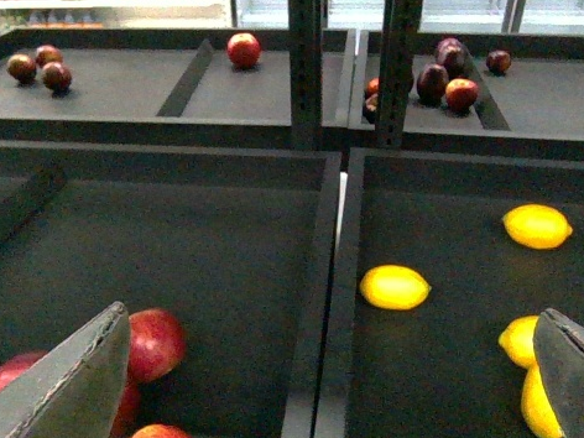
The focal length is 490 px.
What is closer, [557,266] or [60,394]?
[60,394]

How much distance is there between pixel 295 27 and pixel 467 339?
54.2cm

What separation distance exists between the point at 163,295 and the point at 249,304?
0.125 meters

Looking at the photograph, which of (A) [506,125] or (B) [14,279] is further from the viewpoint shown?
(A) [506,125]

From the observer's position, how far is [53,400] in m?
0.073

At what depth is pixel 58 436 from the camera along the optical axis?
0.075 m

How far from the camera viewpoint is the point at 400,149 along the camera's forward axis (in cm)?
95.7

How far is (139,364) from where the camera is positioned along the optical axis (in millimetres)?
521

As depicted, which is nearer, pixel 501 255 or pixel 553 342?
pixel 553 342

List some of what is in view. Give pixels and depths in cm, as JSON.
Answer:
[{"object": "metal post", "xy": [307, 35], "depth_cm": 80.1}]

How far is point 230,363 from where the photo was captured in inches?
22.74

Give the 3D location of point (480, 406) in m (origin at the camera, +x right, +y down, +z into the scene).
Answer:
(0.203, 0.202, 0.530)

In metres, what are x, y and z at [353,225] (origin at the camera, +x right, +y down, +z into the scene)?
(0.088, 0.010, 0.713)

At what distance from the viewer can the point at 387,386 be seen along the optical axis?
549 mm

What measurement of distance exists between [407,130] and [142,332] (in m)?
0.630

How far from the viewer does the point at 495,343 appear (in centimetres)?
59.9

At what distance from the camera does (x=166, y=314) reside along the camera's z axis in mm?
563

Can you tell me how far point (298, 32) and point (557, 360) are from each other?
78.3 cm
